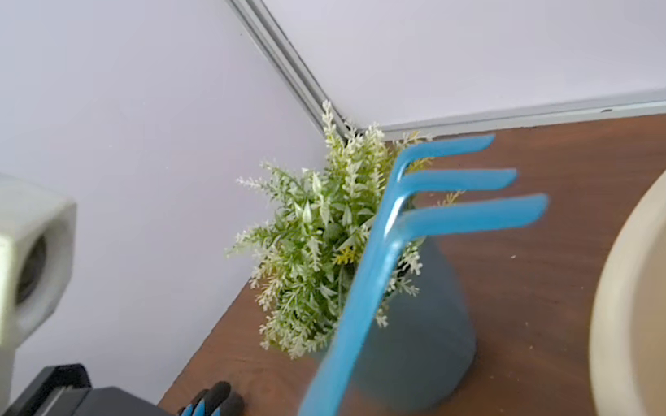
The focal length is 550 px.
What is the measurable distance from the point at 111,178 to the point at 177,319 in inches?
7.59

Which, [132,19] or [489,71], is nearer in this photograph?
[489,71]

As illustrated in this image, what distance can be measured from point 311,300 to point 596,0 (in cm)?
36.3

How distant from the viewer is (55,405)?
172mm

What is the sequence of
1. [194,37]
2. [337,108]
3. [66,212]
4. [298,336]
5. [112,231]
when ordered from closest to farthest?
[66,212] → [298,336] → [112,231] → [194,37] → [337,108]

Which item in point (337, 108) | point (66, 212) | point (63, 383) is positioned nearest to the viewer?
point (66, 212)

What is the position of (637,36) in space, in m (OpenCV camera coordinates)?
(0.269, -0.137, 0.507)

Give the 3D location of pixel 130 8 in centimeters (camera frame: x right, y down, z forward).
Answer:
(-24.4, -22.0, 68.6)

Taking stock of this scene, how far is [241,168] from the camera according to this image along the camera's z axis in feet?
2.567

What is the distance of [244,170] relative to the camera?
2.573 feet

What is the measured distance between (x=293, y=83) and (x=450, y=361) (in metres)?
0.499

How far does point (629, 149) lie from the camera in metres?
0.519

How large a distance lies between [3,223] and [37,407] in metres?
0.081

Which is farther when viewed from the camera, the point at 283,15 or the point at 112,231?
the point at 283,15

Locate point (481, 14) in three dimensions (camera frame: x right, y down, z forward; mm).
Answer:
(151, -180, 585)

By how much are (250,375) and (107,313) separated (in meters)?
0.203

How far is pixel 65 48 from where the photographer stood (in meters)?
0.641

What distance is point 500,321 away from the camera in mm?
463

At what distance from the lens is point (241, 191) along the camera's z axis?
78.3 centimetres

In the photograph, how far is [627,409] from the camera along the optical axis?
0.547 ft

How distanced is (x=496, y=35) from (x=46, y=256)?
1.771ft

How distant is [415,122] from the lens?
2.471 ft

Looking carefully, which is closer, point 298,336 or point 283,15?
point 298,336
